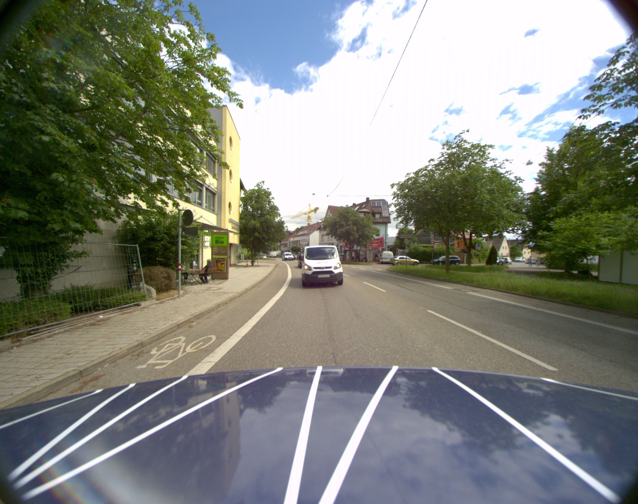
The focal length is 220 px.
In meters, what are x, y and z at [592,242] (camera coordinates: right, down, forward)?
(15.70, -0.70, 12.93)

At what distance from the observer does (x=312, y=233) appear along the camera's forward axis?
219 feet

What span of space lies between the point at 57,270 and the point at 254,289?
696 centimetres

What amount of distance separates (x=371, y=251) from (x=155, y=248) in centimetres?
3445

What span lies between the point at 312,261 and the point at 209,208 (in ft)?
47.9

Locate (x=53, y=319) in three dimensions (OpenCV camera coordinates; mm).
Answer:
(-5665, 1372, 4751)

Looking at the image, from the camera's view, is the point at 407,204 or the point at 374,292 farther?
the point at 407,204

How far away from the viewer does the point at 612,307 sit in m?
6.38

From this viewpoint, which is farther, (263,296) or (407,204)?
(407,204)

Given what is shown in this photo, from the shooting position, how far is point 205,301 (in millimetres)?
8353

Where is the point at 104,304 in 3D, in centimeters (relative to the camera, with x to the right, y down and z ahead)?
(-641, 149, 666)

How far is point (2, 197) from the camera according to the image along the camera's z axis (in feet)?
14.1

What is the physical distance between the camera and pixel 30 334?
4.38m

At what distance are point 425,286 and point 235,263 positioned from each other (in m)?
23.6

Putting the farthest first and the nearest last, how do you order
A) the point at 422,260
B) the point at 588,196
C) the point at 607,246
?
1. the point at 422,260
2. the point at 607,246
3. the point at 588,196

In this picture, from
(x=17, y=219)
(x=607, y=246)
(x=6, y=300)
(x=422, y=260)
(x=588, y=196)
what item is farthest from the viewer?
(x=422, y=260)

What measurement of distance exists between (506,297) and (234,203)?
76.5 feet

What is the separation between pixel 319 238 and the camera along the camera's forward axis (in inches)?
2669

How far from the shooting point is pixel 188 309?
708cm

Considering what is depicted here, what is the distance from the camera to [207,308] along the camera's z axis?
23.8ft

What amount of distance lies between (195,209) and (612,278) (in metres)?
26.7

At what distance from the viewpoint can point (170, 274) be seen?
9.03 meters

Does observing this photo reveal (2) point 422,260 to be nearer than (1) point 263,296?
No
